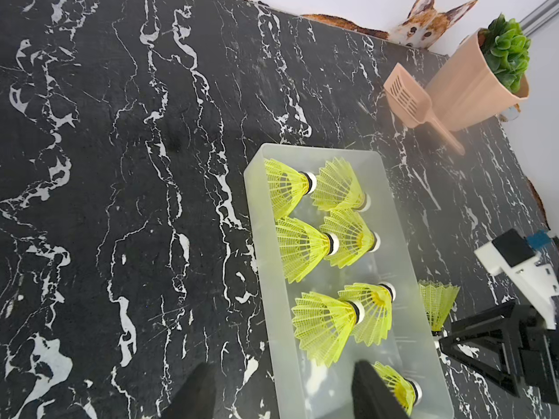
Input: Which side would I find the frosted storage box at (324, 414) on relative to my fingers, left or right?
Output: right
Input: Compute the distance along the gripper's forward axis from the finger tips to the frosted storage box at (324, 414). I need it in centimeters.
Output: 11.9
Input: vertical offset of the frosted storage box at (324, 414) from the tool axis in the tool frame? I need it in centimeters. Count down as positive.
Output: +22.3
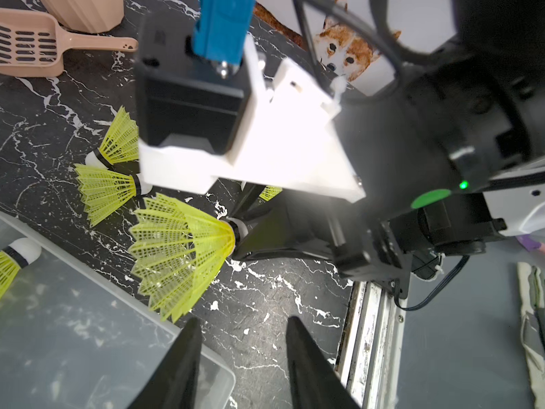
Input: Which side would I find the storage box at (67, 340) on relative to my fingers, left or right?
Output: left
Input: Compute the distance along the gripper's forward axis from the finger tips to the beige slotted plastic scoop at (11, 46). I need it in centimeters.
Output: 29.4
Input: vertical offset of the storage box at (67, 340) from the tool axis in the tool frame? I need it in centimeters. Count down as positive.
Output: +13.8
